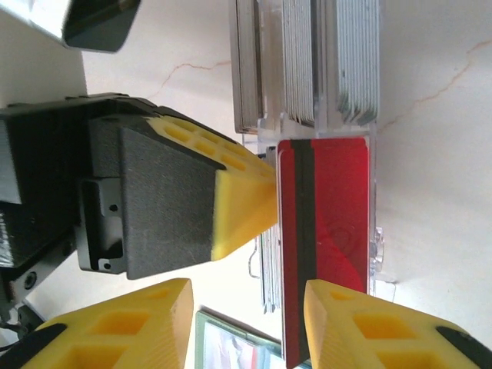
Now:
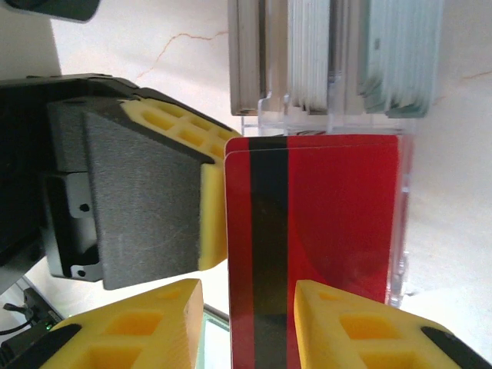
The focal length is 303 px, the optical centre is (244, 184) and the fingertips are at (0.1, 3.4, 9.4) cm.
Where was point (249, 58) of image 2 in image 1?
[248, 85]
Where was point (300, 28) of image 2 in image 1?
[291, 63]
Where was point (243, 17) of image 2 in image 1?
[242, 53]
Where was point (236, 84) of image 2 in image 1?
[238, 106]
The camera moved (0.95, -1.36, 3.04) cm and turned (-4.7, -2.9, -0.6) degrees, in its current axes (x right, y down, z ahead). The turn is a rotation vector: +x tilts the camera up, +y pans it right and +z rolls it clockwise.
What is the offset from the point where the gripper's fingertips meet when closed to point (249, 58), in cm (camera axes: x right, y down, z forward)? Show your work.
In image 1: (248, 85)
Lens distortion: small
Without the rotation = (248, 85) rotated by (4.7, 2.9, 0.6) degrees = (265, 57)
Shift in x = 265 - 249 = 16 px
Pixels from centre = 265 - 244 = 21 px
Depth = (focal length * move right - pixels from centre * move ahead) / shift = (303 * 0.95 - 21 * 3.04) / 16 = (287.85 - 63.84) / 16 = 224.01 / 16 = 14.0 cm
Right of the camera = (x - centre x) * depth / focal length = (249 - 244) * 14.0 / 303 = 0.2 cm
Down from the camera = (y - centre y) * depth / focal length = (58 - 184) * 14.0 / 303 = -5.8 cm
Offset = (right, down, depth) - fingertips = (0.2, -5.8, 14.0) - (0.1, 3.4, 9.4) = (0.1, -9.2, 4.6) cm
Between the fingers? no
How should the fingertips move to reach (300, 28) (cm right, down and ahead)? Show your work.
In image 1: (291, 63)
Lens distortion: small, but the shift is too small to rely on once the turn is undone
Depth by eye: about 8.4 cm
Right of the camera = (x - centre x) * depth / focal length = (300 - 244) * 8.4 / 303 = 1.6 cm
Down from the camera = (y - centre y) * depth / focal length = (28 - 184) * 8.4 / 303 = -4.3 cm
Offset = (right, down, depth) - fingertips = (1.6, -4.3, 8.4) - (0.1, 3.4, 9.4) = (1.5, -7.7, -1.0) cm
Between the fingers? no
